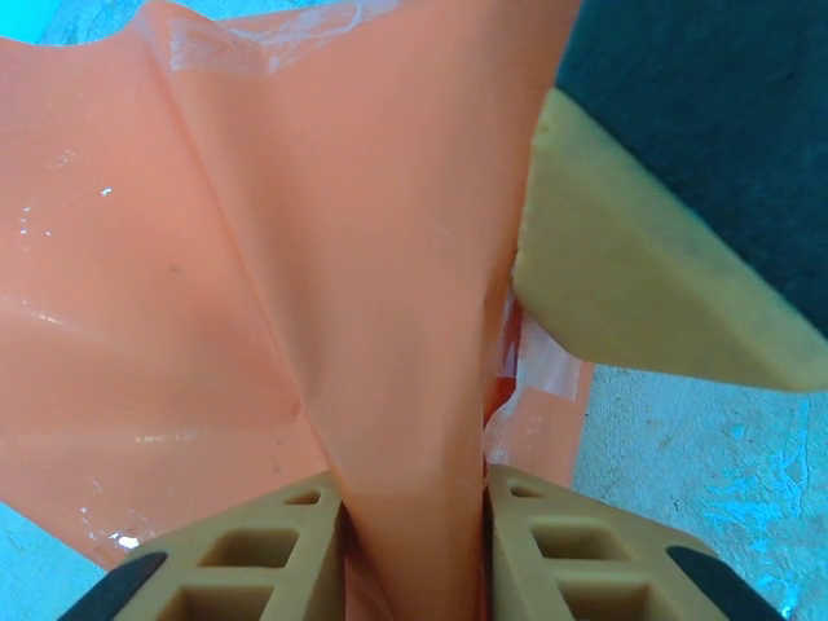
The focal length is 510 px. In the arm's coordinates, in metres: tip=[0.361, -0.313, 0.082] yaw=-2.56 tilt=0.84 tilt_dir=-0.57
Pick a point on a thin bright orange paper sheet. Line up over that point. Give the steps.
Thin bright orange paper sheet: at (260, 212)
Going straight down, the gripper lands at: (413, 491)
Gap right in the image ≈ -0.021 m
Gap up in the image ≈ 0.051 m
Image right, in the arm's axes = (cos(yaw), sin(yaw)) = (cos(-2.56), sin(-2.56)) = (-0.836, -0.549)
Image up, in the arm's axes = (-sin(yaw), cos(yaw)) = (0.549, -0.836)
Move = gap right × image right + gap up × image up = -0.021 × (-0.836, -0.549) + 0.051 × (0.549, -0.836) = (0.046, -0.031) m
New position = tip + move = (0.361, -0.313) + (0.046, -0.031) = (0.407, -0.344) m
Distance to move = √(0.046² + (-0.031)²) = 0.055 m
Lined up before moving (within 0.02 m)? 0.055 ≥ 0.02, so no
